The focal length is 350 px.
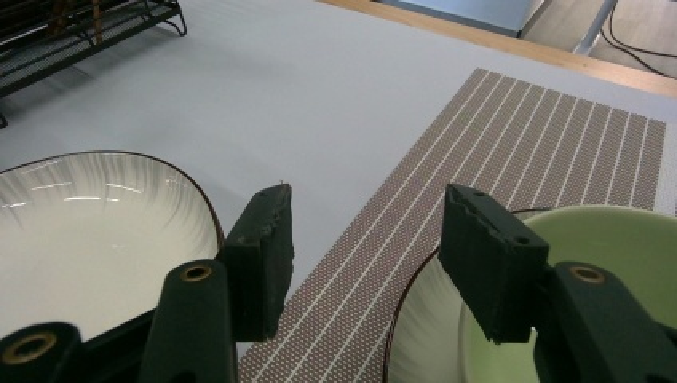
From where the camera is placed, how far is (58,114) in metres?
0.297

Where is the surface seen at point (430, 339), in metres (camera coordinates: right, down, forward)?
(0.040, 0.064, 0.148)

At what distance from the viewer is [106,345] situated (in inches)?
2.34

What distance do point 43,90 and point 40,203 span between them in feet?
0.605

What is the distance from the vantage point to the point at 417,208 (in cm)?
22.1

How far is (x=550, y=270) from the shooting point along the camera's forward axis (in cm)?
6.8

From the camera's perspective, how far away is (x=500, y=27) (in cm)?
157.2

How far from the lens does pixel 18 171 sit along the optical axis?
0.648ft

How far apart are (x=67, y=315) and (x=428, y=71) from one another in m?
0.320

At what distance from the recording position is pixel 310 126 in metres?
0.277

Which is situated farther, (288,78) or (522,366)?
(288,78)

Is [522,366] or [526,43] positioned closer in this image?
[522,366]

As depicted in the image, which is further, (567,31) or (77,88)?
(567,31)

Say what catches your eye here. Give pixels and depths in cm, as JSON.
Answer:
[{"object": "green cup", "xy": [623, 232], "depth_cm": 12.9}]

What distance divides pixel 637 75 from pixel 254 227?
43.4 centimetres

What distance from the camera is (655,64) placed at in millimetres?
1488

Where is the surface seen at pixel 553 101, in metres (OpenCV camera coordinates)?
(0.181, -0.075, 0.289)

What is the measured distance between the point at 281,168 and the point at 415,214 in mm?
99
